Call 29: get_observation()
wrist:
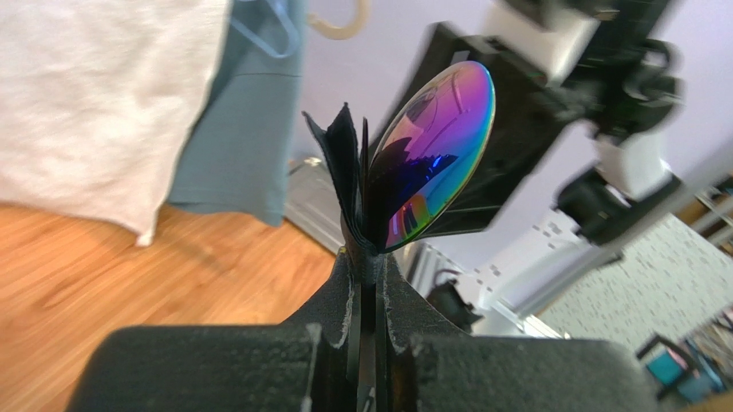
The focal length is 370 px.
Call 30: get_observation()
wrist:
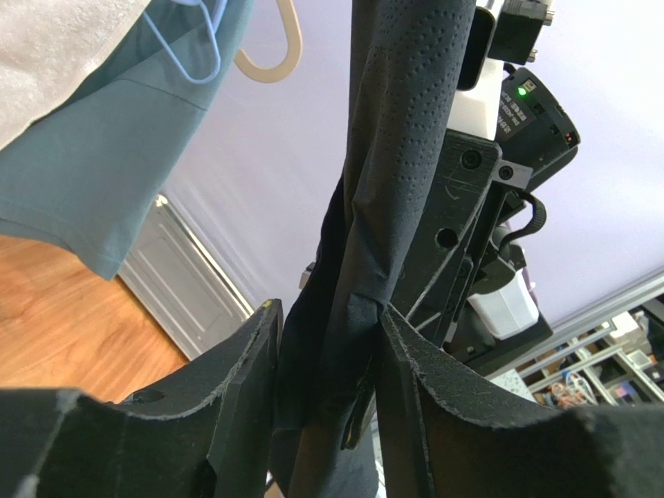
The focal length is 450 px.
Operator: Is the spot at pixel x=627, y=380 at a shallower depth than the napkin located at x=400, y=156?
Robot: Nope
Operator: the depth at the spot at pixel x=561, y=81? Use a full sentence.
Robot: The camera depth at the spot at pixel x=561, y=81 is 72.6 cm.
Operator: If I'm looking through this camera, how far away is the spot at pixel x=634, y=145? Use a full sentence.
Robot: The range from the camera to the spot at pixel x=634, y=145 is 74.6 cm.
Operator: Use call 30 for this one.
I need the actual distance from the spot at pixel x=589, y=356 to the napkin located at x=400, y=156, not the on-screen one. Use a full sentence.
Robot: The vector from the spot at pixel x=589, y=356 to the napkin located at x=400, y=156 has a length of 548.9 cm.
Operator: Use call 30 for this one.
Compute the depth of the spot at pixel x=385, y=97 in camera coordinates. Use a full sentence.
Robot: The camera is separated from the spot at pixel x=385, y=97 by 10.5 cm.
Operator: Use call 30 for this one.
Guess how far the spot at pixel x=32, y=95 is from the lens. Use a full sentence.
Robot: The spot at pixel x=32, y=95 sits 36.7 cm from the camera.
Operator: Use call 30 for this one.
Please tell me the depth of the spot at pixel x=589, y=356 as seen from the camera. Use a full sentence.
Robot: The depth of the spot at pixel x=589, y=356 is 473.5 cm.
